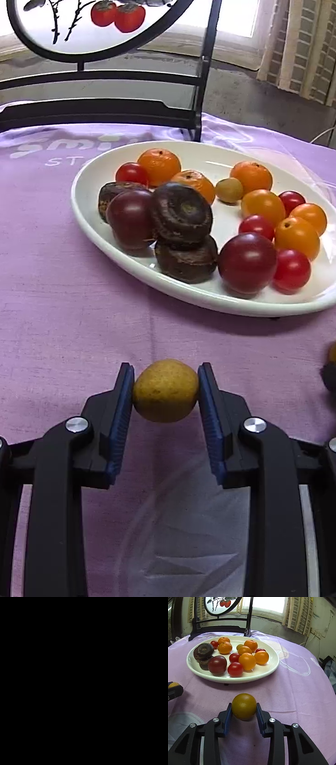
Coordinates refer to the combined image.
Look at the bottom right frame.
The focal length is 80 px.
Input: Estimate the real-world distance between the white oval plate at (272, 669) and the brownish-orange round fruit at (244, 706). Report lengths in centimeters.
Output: 9.3 cm
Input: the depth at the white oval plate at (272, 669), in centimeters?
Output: 14.7 cm
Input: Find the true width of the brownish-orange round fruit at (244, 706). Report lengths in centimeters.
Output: 3.4 cm
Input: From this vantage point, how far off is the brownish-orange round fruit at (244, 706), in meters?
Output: 0.099 m
